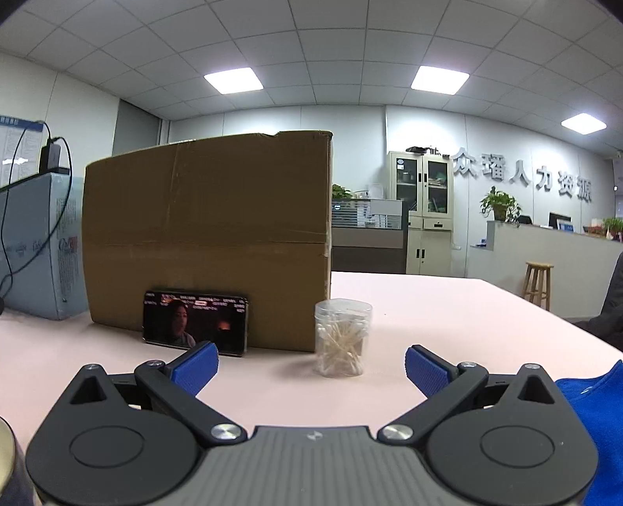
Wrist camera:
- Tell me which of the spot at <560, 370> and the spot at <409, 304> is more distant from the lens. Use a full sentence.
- In terms of distance to the camera, between the spot at <560, 370> and the spot at <409, 304> the larger belongs to the spot at <409, 304>.
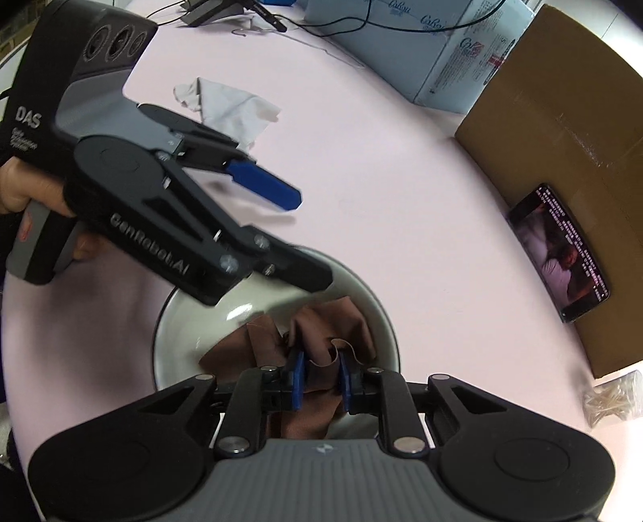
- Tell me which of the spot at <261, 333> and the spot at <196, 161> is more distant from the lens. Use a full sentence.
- In terms of distance to the camera, between the spot at <261, 333> and the spot at <196, 161> the larger belongs to the spot at <196, 161>.
